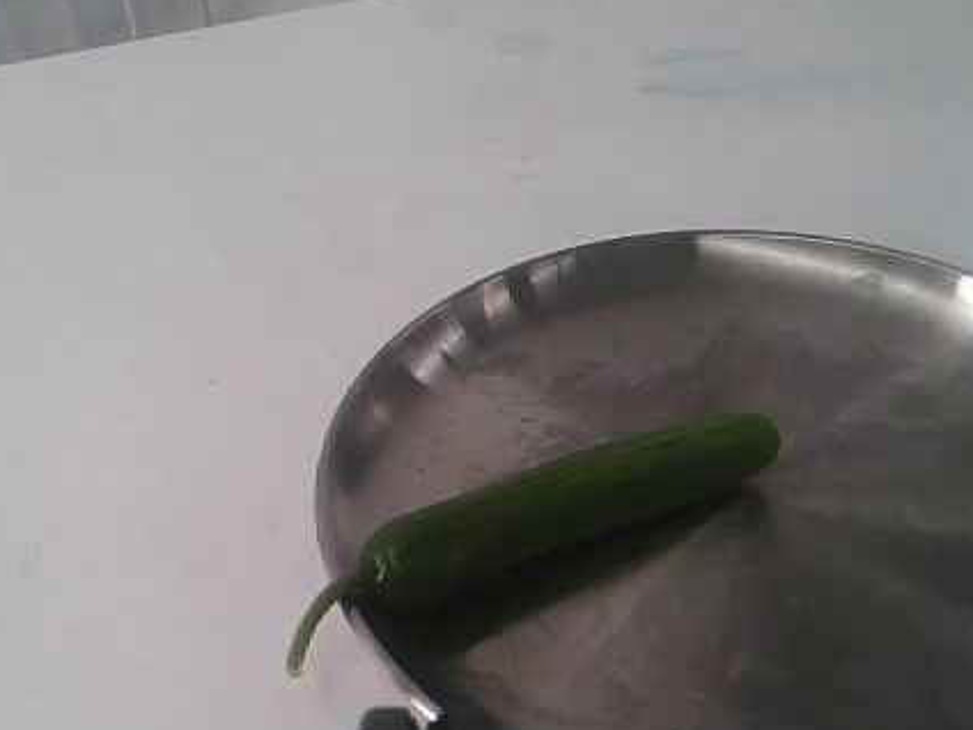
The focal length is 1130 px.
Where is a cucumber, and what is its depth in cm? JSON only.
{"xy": [464, 540], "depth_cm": 29.6}
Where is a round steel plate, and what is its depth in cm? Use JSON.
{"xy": [866, 662], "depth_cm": 28.0}
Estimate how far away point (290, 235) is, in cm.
49.0
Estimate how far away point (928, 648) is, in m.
0.282
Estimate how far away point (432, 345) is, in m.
0.388
